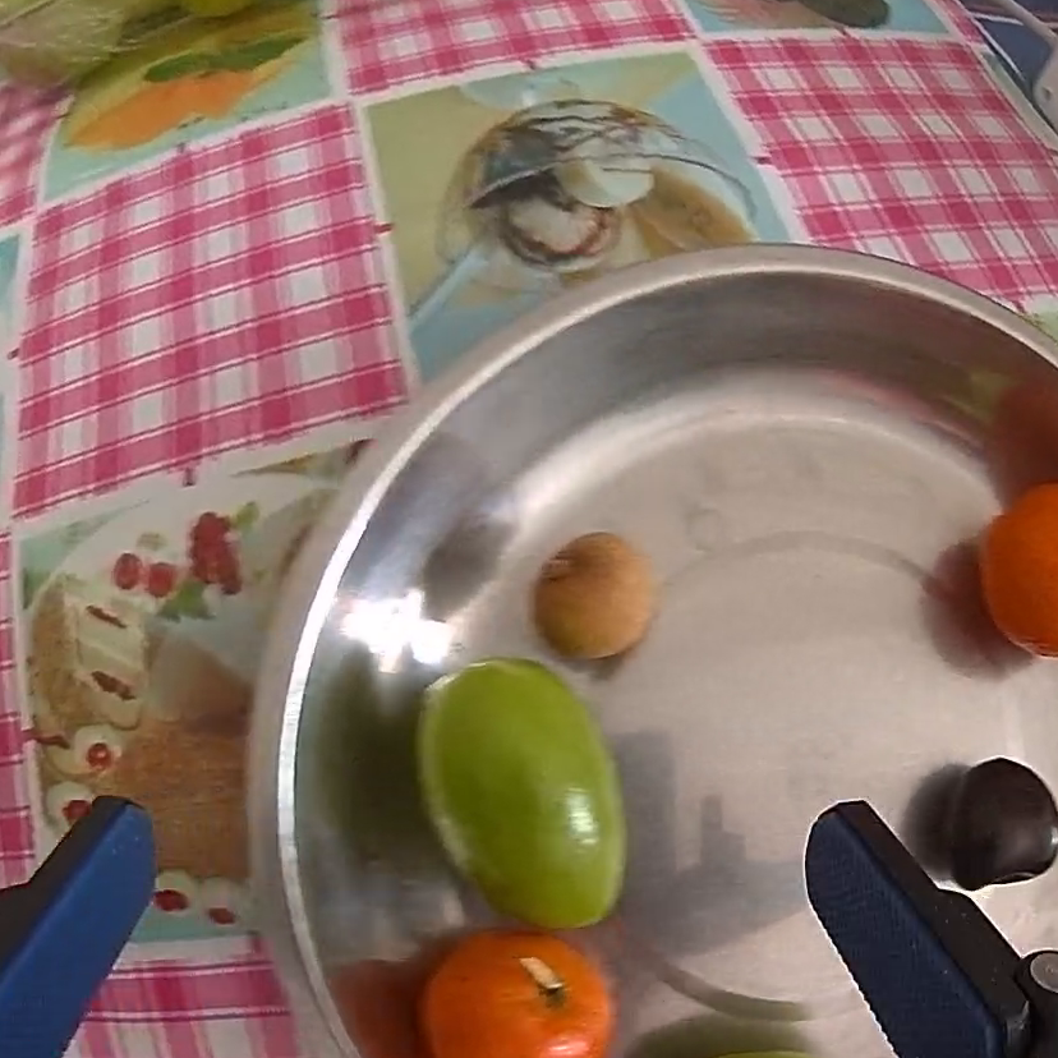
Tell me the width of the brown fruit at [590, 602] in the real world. 2.5 cm
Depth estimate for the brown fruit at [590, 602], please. 15.8 cm
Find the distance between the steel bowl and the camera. 18.2 cm
